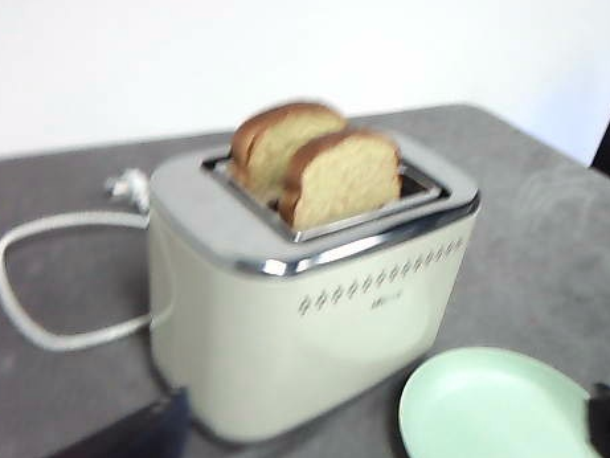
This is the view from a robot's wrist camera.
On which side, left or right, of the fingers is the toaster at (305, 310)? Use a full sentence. The toaster at (305, 310) lies to the gripper's left.
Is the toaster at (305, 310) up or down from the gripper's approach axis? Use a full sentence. The gripper should go down.
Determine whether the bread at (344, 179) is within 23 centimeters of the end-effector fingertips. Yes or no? no
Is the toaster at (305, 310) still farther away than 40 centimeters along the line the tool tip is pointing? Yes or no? no
